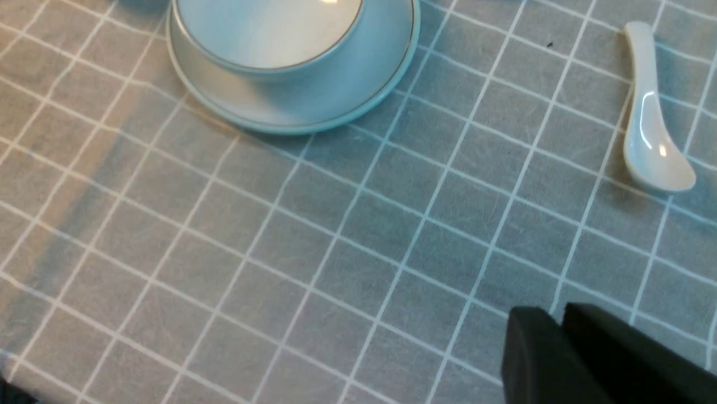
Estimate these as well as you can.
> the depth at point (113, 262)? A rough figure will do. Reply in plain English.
346 mm.
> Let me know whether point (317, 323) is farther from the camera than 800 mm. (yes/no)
no
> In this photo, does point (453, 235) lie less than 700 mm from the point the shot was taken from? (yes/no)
yes
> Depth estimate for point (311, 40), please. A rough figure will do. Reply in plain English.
Maybe 345 mm.
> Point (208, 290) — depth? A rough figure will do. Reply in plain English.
I'd estimate 339 mm.
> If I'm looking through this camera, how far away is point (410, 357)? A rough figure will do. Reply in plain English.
Its depth is about 324 mm.
